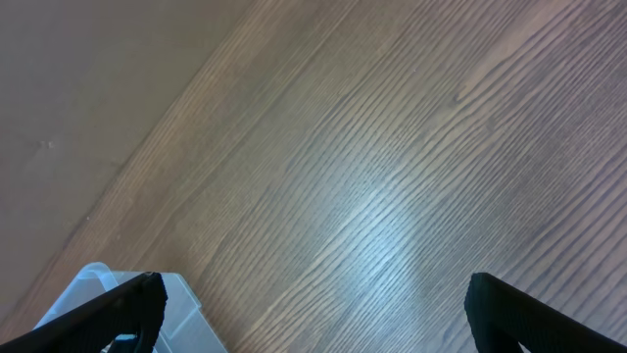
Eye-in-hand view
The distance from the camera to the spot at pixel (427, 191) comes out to 384 millimeters.
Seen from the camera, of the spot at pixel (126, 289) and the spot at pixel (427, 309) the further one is the spot at pixel (427, 309).
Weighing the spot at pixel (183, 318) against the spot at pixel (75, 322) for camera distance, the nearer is the spot at pixel (75, 322).
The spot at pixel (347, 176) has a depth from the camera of 424 millimeters.
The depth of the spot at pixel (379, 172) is 409 millimeters.
